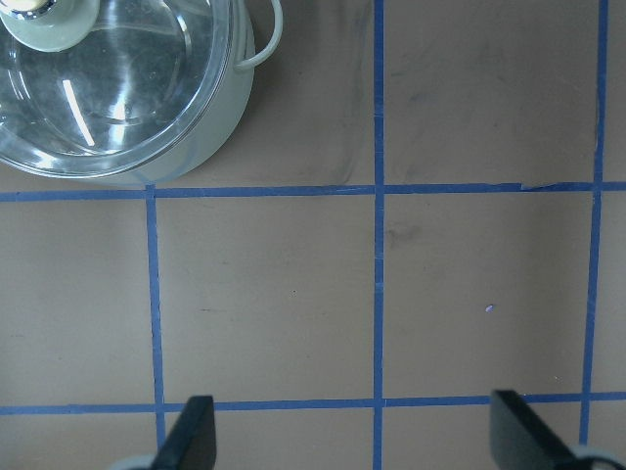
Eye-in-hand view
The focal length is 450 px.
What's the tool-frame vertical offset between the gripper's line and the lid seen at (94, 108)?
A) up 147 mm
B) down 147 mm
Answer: A
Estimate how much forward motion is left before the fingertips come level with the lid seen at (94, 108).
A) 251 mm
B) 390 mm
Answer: A
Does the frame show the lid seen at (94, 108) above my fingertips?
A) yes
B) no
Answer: A
